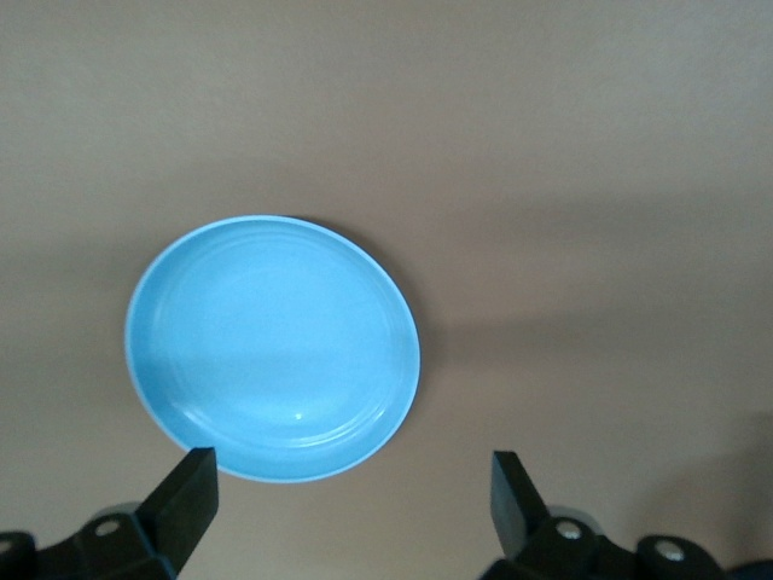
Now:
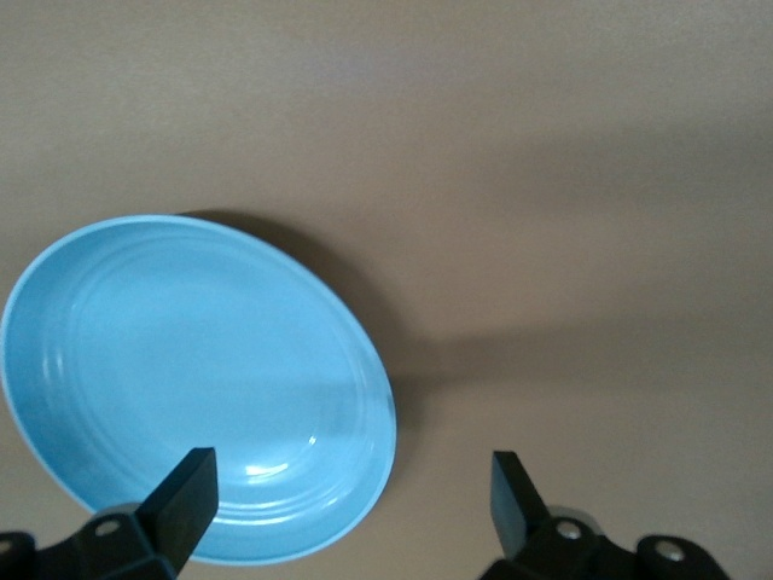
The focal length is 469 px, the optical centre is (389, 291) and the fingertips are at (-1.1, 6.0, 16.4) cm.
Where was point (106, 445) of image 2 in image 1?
[189, 392]
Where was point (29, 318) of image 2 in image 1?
[153, 288]
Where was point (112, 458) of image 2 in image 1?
[190, 402]
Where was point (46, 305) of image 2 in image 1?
[166, 278]
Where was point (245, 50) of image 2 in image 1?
[336, 110]
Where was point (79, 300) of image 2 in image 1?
[189, 276]
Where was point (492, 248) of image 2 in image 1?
[496, 262]
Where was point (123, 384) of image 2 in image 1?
[210, 343]
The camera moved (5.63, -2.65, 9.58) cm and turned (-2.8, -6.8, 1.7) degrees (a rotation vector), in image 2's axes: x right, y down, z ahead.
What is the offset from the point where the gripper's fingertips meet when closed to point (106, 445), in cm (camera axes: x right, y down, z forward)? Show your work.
In image 1: (189, 392)
Lens distortion: small
Without the rotation = (189, 392) rotated by (2.8, 6.8, -1.7) degrees = (256, 369)
Disparity in x = 256 - 106 = 150 px
Pixels from centre = 256 - 389 = -133 px
Depth = (focal length * move right - pixels from centre * move ahead) / disparity = (469 * 5.63 - (-133) * 9.58) / 150 = (2640.47 - (-1274.14)) / 150 = 3914.61 / 150 = 26.1 cm
Right of the camera: about -15.9 cm
Down from the camera: about 8.6 cm
Offset = (right, down, depth) - fingertips = (-15.9, 8.6, 26.1) - (-1.1, 6.0, 16.4) = (-14.8, 2.6, 9.7) cm
Is that point where the fingertips would close? no
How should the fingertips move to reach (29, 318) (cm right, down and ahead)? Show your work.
In image 1: (153, 288)
Lens distortion: small
Without the rotation = (153, 288) rotated by (2.8, 6.8, -1.7) degrees = (219, 272)
Disparity in x = 219 - 29 = 190 px
Pixels from centre = 219 - 389 = -170 px
Depth = (focal length * move right - pixels from centre * move ahead) / disparity = (469 * 5.63 - (-170) * 9.58) / 190 = (2640.47 - (-1628.6)) / 190 = 4269.07 / 190 = 22.5 cm
Right of the camera: about -17.5 cm
Down from the camera: about 1.3 cm
Offset = (right, down, depth) - fingertips = (-17.5, 1.3, 22.5) - (-1.1, 6.0, 16.4) = (-16.4, -4.7, 6.1) cm
Is that point where the fingertips would close? no
